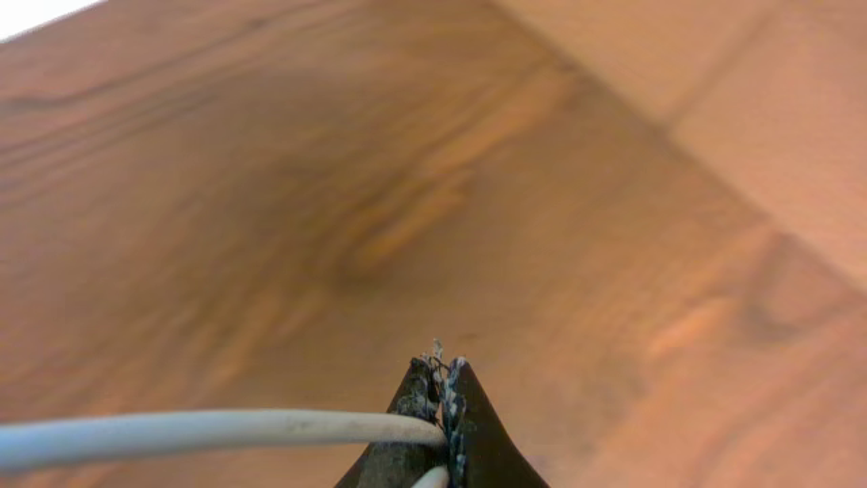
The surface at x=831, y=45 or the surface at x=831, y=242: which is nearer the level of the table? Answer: surface at x=831, y=242
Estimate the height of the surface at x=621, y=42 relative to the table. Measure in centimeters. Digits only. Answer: 3.9
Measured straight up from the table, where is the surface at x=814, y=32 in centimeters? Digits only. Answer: 11.9
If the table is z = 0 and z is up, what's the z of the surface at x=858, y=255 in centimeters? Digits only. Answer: 2.0
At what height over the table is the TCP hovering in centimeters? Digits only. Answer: 18.5
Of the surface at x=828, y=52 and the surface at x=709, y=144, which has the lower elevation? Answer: surface at x=709, y=144
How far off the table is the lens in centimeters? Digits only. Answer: 28.5
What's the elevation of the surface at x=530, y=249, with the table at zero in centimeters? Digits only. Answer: 0.0
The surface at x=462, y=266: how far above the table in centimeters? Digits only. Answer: 0.0
